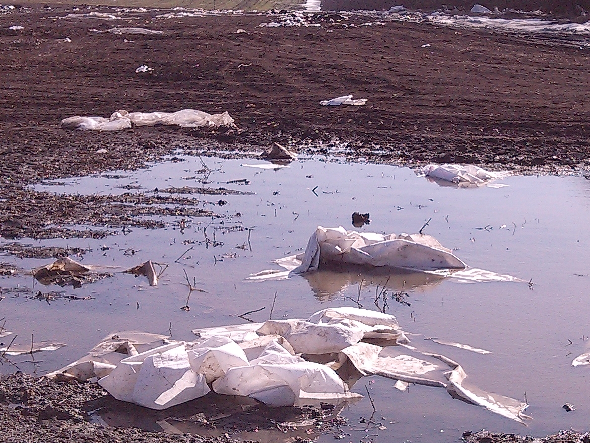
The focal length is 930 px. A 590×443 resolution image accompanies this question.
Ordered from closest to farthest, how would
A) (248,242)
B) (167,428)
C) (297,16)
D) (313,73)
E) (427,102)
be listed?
(167,428), (248,242), (427,102), (313,73), (297,16)

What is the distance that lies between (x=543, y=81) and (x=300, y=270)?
10.3 m

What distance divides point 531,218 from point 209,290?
2928mm

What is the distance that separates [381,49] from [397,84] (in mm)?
5804

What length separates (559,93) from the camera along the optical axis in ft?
45.1

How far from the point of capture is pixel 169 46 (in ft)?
71.2

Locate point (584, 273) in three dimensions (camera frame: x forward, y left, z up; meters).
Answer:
(5.91, -1.89, -0.34)

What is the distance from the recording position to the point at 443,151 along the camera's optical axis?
33.0 ft

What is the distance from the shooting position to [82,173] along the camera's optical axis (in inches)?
371

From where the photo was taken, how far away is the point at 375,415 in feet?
13.0

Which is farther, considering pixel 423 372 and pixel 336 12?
pixel 336 12

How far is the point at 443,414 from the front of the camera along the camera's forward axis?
12.9 feet

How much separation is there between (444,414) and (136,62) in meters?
15.6

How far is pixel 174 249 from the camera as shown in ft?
22.0

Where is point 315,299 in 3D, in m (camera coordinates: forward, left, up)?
(5.57, -0.13, -0.47)

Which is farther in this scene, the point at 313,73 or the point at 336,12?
the point at 336,12

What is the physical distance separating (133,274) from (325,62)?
41.6 ft

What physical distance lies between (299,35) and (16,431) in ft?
71.4

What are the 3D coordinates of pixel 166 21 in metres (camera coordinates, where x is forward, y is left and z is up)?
(32.62, 4.33, 6.80)

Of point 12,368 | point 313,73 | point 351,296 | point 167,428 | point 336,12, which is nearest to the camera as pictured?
point 167,428

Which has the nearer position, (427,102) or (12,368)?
(12,368)

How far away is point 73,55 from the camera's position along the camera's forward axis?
2010 centimetres

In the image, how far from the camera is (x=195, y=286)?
584 cm
